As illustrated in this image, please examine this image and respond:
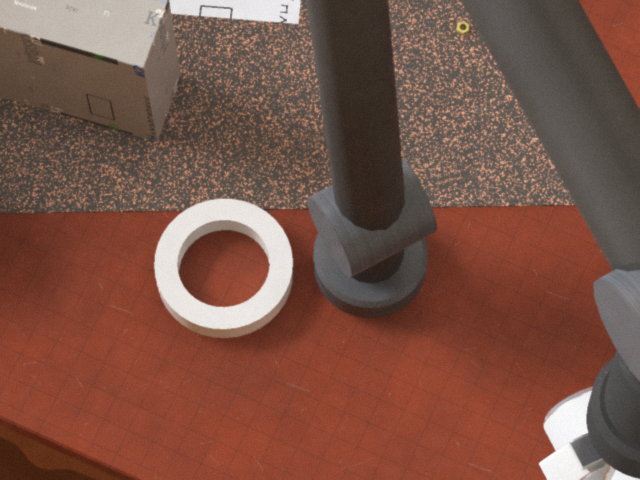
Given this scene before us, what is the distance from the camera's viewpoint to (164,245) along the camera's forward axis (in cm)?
198.4

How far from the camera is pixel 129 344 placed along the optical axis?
78.01 inches

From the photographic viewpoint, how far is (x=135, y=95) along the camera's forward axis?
6.422ft

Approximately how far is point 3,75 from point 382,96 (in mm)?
444

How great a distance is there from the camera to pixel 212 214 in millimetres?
1993

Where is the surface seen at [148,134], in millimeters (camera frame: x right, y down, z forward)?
(-144, -88, 2030)

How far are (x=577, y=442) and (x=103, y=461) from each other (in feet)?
1.95

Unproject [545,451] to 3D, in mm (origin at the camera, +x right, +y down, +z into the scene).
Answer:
(181, 170, 1948)

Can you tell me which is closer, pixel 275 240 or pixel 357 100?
pixel 357 100

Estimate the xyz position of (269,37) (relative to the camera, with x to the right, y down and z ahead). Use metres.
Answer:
(-0.043, -0.173, 2.074)

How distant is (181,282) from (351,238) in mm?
206

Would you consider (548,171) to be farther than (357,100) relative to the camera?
Yes

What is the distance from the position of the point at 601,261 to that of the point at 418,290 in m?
0.15

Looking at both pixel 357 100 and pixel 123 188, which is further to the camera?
pixel 123 188

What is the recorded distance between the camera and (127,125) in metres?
2.03

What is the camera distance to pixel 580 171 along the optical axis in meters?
1.27

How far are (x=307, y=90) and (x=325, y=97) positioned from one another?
0.36 meters

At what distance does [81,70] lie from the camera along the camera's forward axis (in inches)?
76.51

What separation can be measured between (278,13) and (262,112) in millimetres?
93

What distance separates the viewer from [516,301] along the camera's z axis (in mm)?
1992

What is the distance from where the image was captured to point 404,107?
80.73 inches
